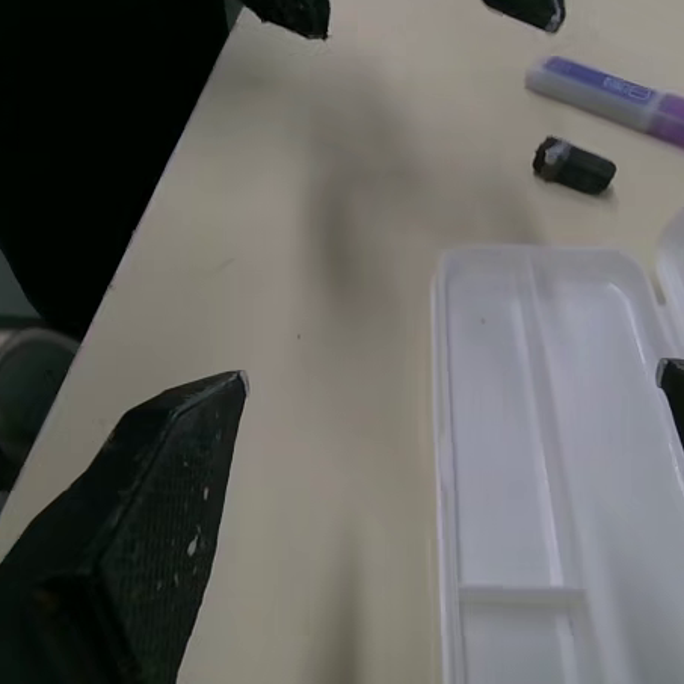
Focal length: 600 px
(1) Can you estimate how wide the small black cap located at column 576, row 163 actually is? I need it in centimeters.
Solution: 1.8
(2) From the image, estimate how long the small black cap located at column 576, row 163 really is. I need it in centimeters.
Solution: 3.8
